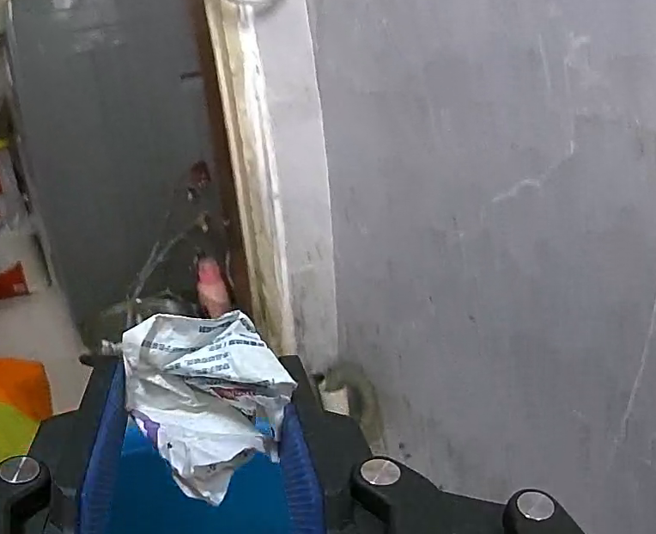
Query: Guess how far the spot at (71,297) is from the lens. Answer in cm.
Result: Relative to the camera, the spot at (71,297) sits at a depth of 109.6 centimeters.
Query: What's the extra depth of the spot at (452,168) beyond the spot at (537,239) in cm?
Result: The distance from the camera to the spot at (452,168) exceeds that to the spot at (537,239) by 9.1 centimeters.
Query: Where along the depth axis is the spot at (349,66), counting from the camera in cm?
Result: From the lens, the spot at (349,66) is about 73.8 centimeters away.
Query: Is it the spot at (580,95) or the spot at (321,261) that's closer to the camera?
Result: Of the two, the spot at (580,95) and the spot at (321,261), the one nearest the camera is the spot at (580,95).
